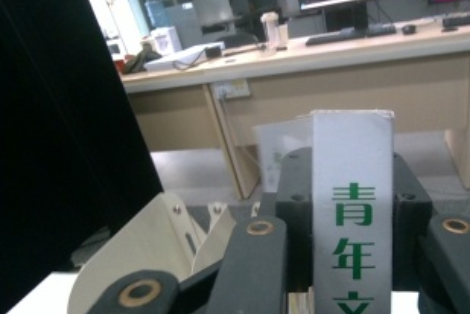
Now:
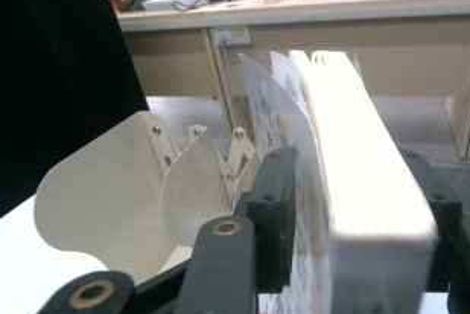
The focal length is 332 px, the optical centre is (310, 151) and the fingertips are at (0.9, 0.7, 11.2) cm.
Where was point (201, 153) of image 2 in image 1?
[223, 231]
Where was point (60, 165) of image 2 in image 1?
[94, 258]
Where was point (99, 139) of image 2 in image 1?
[125, 228]
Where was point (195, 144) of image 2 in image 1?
[218, 223]
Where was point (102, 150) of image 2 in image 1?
[128, 236]
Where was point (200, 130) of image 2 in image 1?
[219, 208]
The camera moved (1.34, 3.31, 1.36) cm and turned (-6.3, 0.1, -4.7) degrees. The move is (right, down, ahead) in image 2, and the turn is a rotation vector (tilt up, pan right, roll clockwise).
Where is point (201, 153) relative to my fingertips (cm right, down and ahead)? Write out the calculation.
Same point in image 1: (223, 231)
Lens distortion: small
Without the rotation = (223, 231) rotated by (6.3, -0.1, 4.7) degrees = (219, 186)
Shift in y = 186 - 153 = 33 px
Pixels from centre = 186 - 151 = 35 px
Depth = (focal length × move down - pixels from centre × move ahead) / shift = (332 × 3.31 - 35 × 1.36) / 33 = (1098.92 - 47.6) / 33 = 1051.32 / 33 = 31.9 cm
Right of the camera = (x - centre x) × depth / focal length = (201 - 310) × 31.9 / 332 = -10.5 cm
Down from the camera = (y - centre y) × depth / focal length = (153 - 151) × 31.9 / 332 = 0.2 cm
Offset = (right, down, depth) - fingertips = (-10.5, 0.2, 31.9) - (0.9, 0.7, 11.2) = (-11.4, -0.5, 20.7) cm
Would closing now pinch that exact spot? no
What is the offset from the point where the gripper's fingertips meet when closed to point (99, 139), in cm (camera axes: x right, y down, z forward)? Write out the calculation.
Same point in image 1: (125, 228)
Lens distortion: small
Without the rotation = (125, 228) rotated by (6.3, -0.1, 4.7) degrees = (123, 175)
Shift in y = 175 - 139 = 36 px
Pixels from centre = 175 - 151 = 24 px
Depth = (focal length × move down - pixels from centre × move ahead) / shift = (332 × 3.31 - 24 × 1.36) / 36 = (1098.92 - 32.64) / 36 = 1066.28 / 36 = 29.6 cm
Right of the camera = (x - centre x) × depth / focal length = (99 - 310) × 29.6 / 332 = -18.8 cm
Down from the camera = (y - centre y) × depth / focal length = (139 - 151) × 29.6 / 332 = -1.1 cm
Offset = (right, down, depth) - fingertips = (-18.8, -1.1, 29.6) - (0.9, 0.7, 11.2) = (-19.7, -1.8, 18.4) cm
Would closing now pinch that exact spot? no
